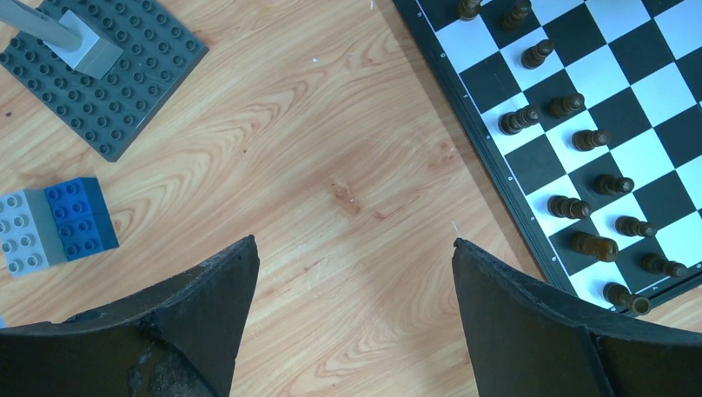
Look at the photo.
The wood-grain tabletop at pixel [331, 164] is at a depth of 31.4 centimetres.
The surface at [234, 306] and the wood-grain tabletop at pixel [331, 164] sit about 20.6 centimetres from each other.
Relative to the camera, the surface at [673, 336] sits at a depth of 6.0 centimetres.
The distance between the lens and the surface at [185, 313] is 8.6 centimetres.
